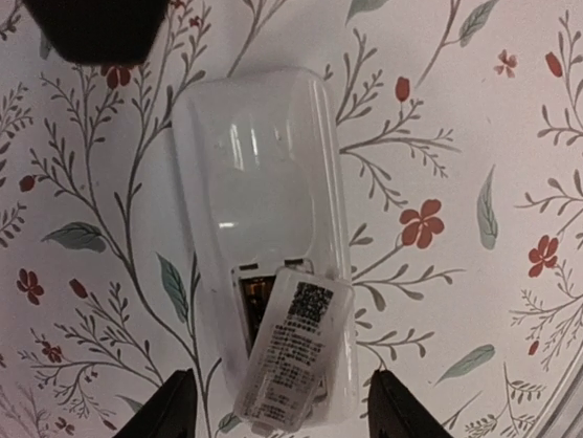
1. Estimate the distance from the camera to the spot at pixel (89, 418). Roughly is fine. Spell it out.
fifteen centimetres
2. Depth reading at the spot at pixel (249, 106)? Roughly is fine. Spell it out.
nine centimetres
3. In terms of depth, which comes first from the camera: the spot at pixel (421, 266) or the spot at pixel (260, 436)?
the spot at pixel (421, 266)
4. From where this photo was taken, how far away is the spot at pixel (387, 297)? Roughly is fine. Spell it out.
thirteen centimetres
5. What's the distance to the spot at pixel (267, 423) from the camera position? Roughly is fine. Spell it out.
eleven centimetres
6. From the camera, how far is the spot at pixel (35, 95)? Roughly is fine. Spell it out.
eleven centimetres
